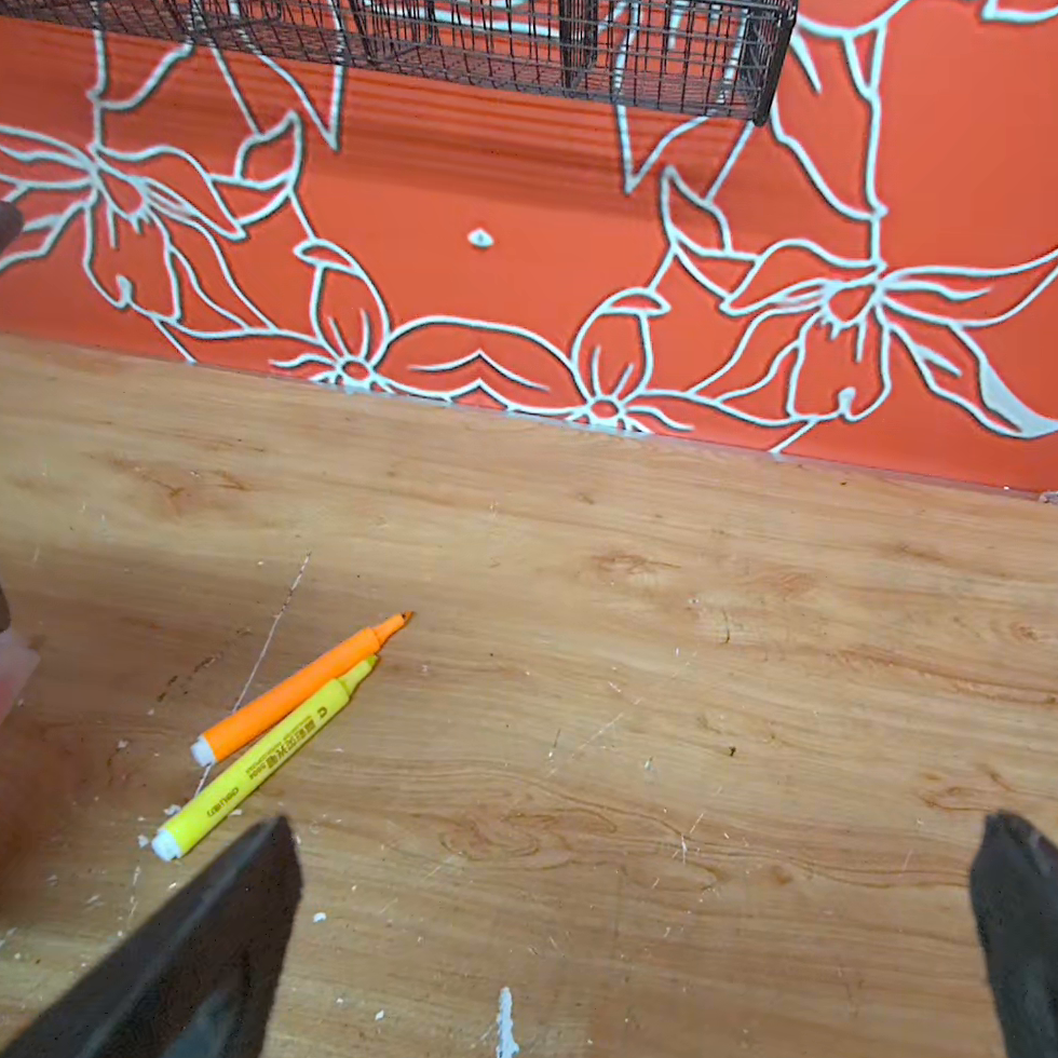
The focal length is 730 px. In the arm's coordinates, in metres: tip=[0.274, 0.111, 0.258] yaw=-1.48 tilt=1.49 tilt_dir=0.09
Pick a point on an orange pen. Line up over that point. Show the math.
Orange pen: pixel (295, 687)
Spot straight below the gripper: below the picture
Gap right in the picture ≈ -0.162 m
Gap up in the picture ≈ 0.211 m
Picture right, in the arm's axes = (cos(yaw), sin(yaw)) = (cos(-1.48), sin(-1.48)) = (0.091, -0.996)
Picture up, in the arm's axes = (-sin(yaw), cos(yaw)) = (0.996, 0.091)
Move = gap right × picture right + gap up × picture up = -0.162 × (0.091, -0.996) + 0.211 × (0.996, 0.091) = (0.195, 0.181) m
Target = tip + move = (0.274, 0.111) + (0.195, 0.181) = (0.469, 0.292) m
Length of the move = √(0.195² + 0.181²) = 0.266 m
Lined up before moving (within 0.02 m)? 0.266 ≥ 0.02, so no
